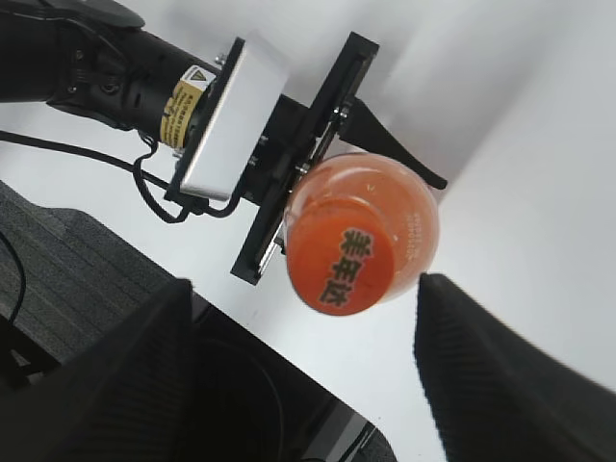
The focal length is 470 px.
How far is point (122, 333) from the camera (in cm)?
9.0
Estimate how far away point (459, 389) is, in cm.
9.2
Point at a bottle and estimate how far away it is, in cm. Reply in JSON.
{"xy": [362, 217], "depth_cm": 12.7}
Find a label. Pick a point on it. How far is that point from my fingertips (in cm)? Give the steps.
Where the fingertips would meet: at (305, 312), depth ≈ 12.1 cm
Label: at (195, 81), depth ≈ 26.4 cm
Forward = object depth - fingertip depth = 26.4 - 12.1 = 14.3 cm
Right of the fingertips ≈ -6.3 cm
Down from the fingertips ≈ -9.9 cm
Total distance = √(forward² + right² + down²) = √(14.3² + (-6.3)² + (-9.9)²) = 18.5 cm
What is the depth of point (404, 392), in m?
0.37
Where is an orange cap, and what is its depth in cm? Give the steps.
Pixel: (339, 245)
Opposite edges: (333, 200), (346, 313)
Size in the image = √((346 - 333)² + (313 - 200)²) = 114 px
True size ≈ 3.1 cm
Distance from the camera = focal length · true size / size in the image = 470 · 3.1 / 114 = 12.8 cm
